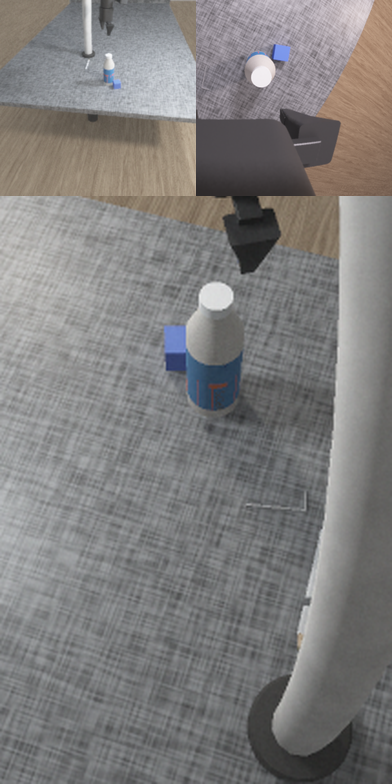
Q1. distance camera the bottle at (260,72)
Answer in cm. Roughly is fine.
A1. Around 22 cm.

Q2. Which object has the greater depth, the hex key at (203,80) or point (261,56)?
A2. The hex key at (203,80).

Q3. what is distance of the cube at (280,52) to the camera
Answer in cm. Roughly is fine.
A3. Around 35 cm.

